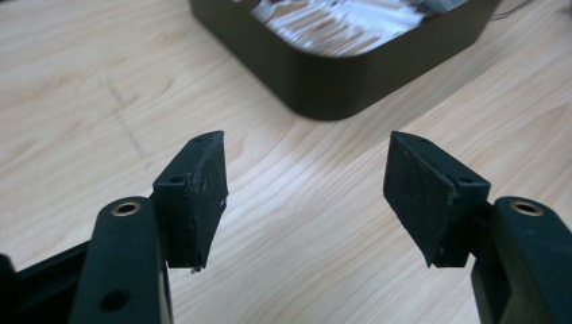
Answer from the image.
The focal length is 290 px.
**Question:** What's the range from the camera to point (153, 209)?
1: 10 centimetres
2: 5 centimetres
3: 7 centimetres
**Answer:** 3

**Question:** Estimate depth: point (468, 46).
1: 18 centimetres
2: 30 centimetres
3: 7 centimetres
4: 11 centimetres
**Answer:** 2

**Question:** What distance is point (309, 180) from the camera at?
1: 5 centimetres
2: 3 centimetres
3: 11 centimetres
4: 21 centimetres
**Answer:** 4

